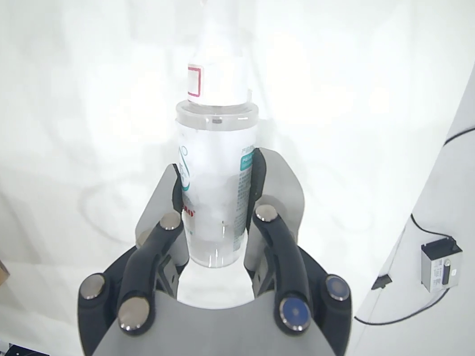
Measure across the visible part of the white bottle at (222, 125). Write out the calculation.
Physical size ≈ 3.4 cm
Endpoints: (177, 127), (256, 124)
Size in the image = √((256 - 177)² + (127 - 124)²) = 79 px
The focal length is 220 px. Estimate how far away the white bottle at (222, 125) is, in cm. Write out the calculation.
Depth = focal length × physical size / size in the image = 220 × 3.4 / 79 = 9.5 cm
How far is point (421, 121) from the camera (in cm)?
11.8
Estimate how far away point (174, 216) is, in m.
0.09
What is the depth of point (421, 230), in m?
0.83
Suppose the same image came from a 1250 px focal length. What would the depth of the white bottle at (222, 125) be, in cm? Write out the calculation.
Depth = focal length × physical size / size in the image = 1250 × 3.4 / 79 = 53.8 cm
